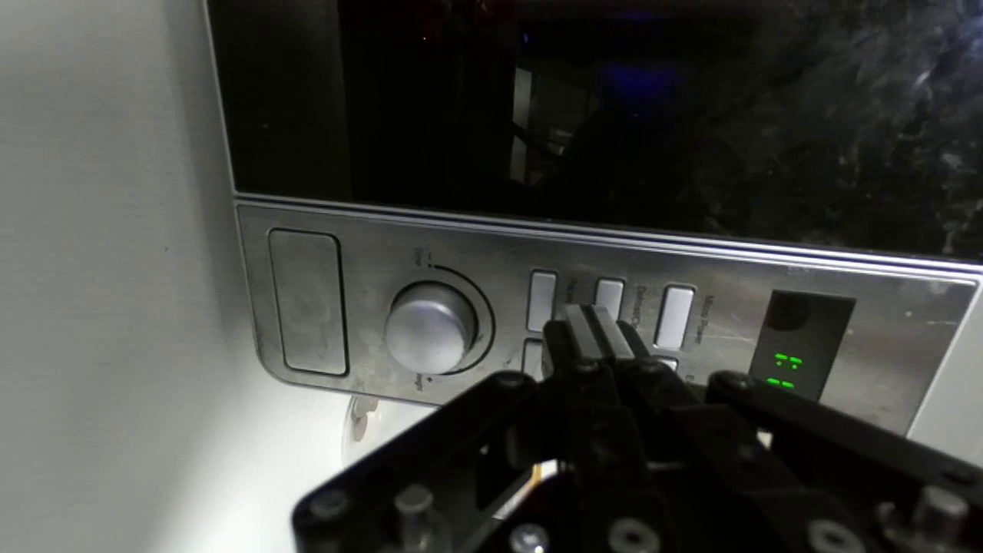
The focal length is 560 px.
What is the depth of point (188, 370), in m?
0.214
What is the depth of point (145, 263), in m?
0.185
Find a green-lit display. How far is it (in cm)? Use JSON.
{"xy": [803, 346], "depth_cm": 17.9}
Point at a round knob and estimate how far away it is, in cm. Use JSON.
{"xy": [431, 326], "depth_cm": 19.4}
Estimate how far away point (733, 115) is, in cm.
15.9
